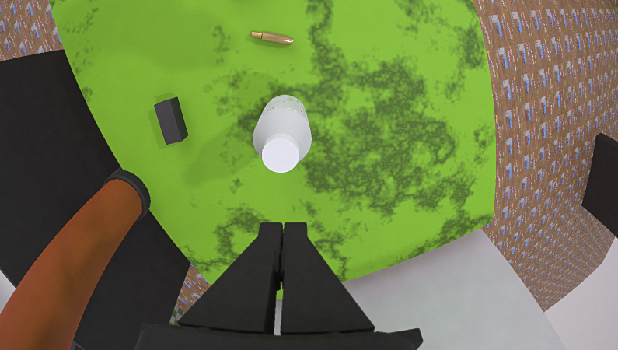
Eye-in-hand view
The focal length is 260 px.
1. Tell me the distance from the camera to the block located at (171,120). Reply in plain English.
The camera is 29.1 centimeters from the block located at (171,120).
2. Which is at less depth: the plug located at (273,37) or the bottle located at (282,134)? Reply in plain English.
Should be the bottle.
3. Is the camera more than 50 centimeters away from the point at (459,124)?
no
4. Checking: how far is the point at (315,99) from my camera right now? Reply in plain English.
Estimated at 31.7 centimeters.
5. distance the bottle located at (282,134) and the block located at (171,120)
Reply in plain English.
17.6 centimeters
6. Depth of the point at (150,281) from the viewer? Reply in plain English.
Maybe 53.0 centimeters.
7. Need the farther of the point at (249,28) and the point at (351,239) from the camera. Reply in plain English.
The point at (351,239).
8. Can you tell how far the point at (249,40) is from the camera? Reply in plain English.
Close to 27.7 centimeters.
